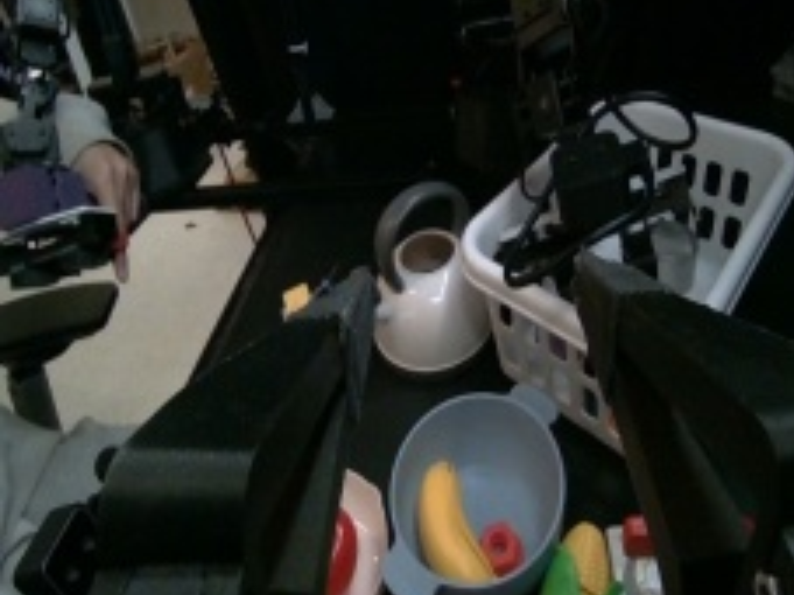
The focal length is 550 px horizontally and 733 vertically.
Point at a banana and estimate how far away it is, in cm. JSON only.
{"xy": [452, 547], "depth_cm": 36.9}
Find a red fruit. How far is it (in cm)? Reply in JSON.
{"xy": [501, 544], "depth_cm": 39.0}
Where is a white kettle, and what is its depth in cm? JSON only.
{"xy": [431, 320], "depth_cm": 50.5}
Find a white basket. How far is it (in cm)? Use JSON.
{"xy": [743, 180], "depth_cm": 55.1}
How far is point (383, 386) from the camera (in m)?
0.522
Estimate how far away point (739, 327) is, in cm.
9.8
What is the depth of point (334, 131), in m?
0.857
